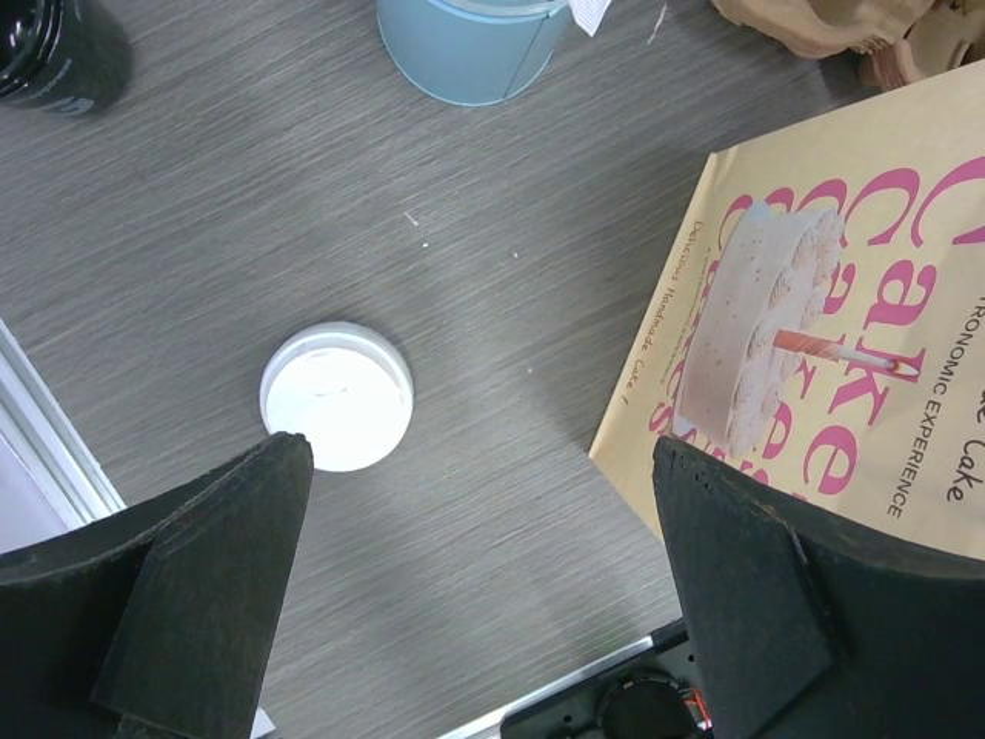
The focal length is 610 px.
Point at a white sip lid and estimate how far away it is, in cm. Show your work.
Location: (336, 385)
Edge pixels: (280, 349), (398, 440)
Apparent size = √((398 - 280)² + (440 - 349)²) = 149 px
Actual size ≈ 8.7 cm
Depth = focal length × actual size / apparent size = 610 × 8.7 / 149 = 35.6 cm
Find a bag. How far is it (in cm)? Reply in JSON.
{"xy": [808, 347], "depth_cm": 22.3}
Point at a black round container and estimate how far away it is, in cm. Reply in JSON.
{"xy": [66, 57], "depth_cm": 26.3}
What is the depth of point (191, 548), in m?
0.090
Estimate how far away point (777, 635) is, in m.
0.087
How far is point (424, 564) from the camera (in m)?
0.408
